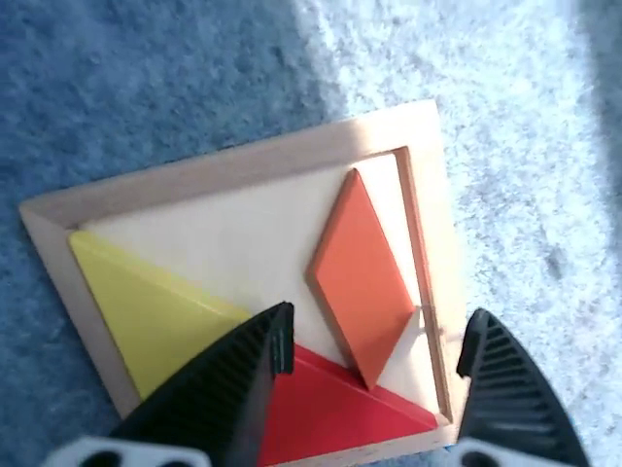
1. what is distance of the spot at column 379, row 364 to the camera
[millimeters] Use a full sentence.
Measured from the camera, the spot at column 379, row 364 is 147 millimeters away.
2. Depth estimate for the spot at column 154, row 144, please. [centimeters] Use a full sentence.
The camera sees the spot at column 154, row 144 at a depth of 12.9 centimeters.
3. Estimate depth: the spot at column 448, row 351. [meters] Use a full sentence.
The range from the camera to the spot at column 448, row 351 is 0.155 meters.
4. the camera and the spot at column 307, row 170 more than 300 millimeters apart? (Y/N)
N
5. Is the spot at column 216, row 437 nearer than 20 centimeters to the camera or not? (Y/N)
Y
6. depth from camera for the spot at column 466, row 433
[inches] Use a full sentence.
Measured from the camera, the spot at column 466, row 433 is 3.1 inches away.
